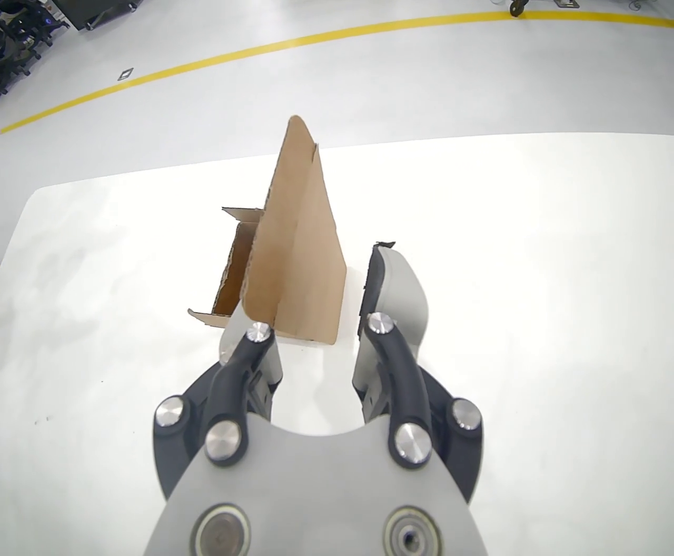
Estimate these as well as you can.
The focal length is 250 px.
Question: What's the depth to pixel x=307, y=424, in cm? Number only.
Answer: 21.7

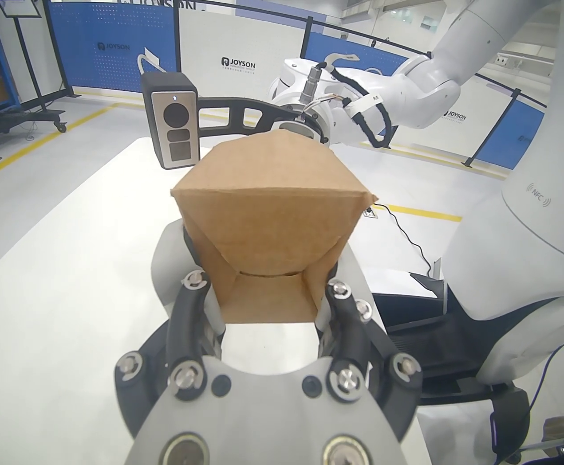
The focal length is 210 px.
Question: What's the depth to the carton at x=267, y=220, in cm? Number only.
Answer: 8.3

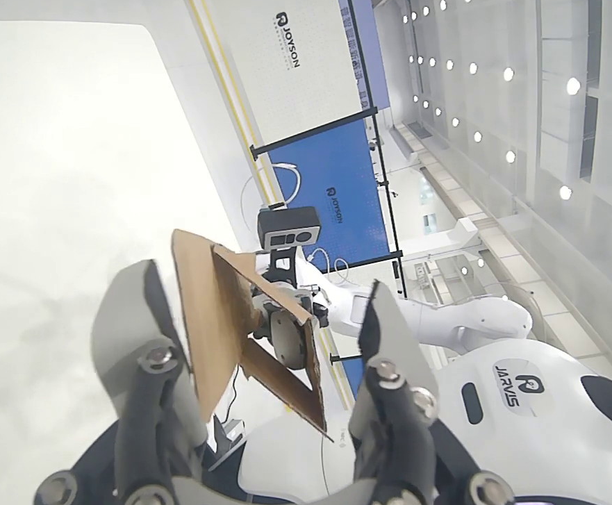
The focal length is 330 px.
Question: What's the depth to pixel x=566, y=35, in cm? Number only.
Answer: 421.9

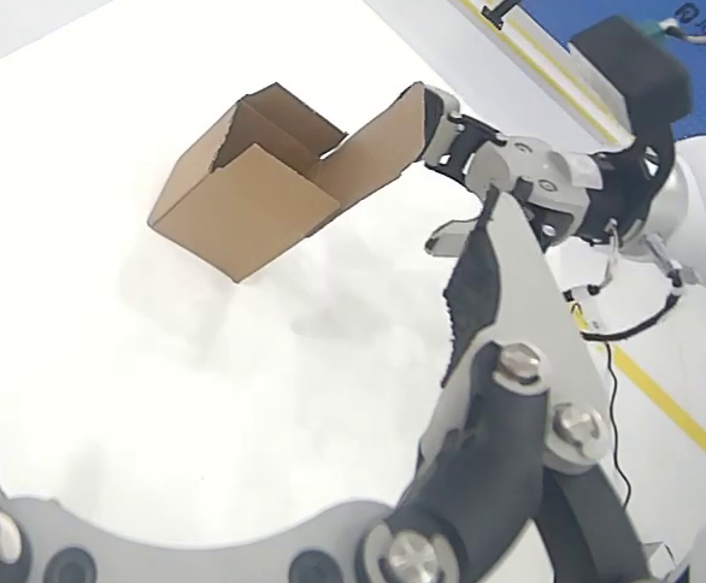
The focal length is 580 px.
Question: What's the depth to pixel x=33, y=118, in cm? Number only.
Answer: 35.2

